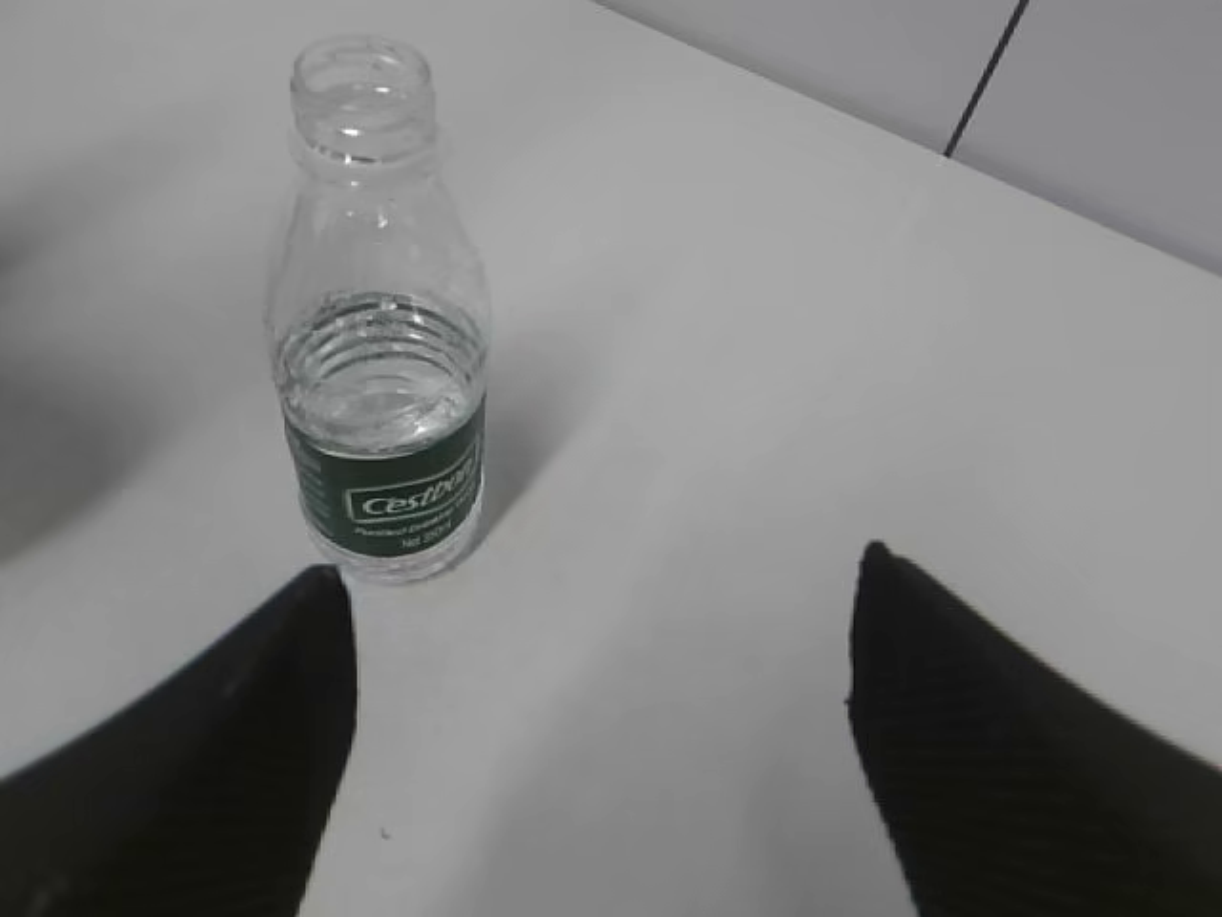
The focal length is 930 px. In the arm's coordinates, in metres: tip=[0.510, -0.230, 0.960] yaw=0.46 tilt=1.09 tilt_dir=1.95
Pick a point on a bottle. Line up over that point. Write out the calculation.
Bottle: at (382, 383)
Spot straight below the gripper: (498, 905)
Offset right in the picture ≈ -0.043 m
Offset up in the picture ≈ 0.100 m
Picture right, in the arm's axes = (cos(yaw), sin(yaw)) = (cos(0.46), sin(0.46)) = (0.896, 0.444)
Picture up, in the arm's axes = (-sin(yaw), cos(yaw)) = (-0.444, 0.896)
Move = offset right * picture right + offset up * picture up = -0.043 * (0.896, 0.444) + 0.100 * (-0.444, 0.896) = (-0.083, 0.071) m
Target = tip + move = (0.510, -0.230) + (-0.083, 0.071) = (0.427, -0.159) m
Length of the move = sqrt((-0.083)^2 + 0.071^2) = 0.109 m
Lined up already (within 0.02 m)? 0.109 >= 0.02, so no
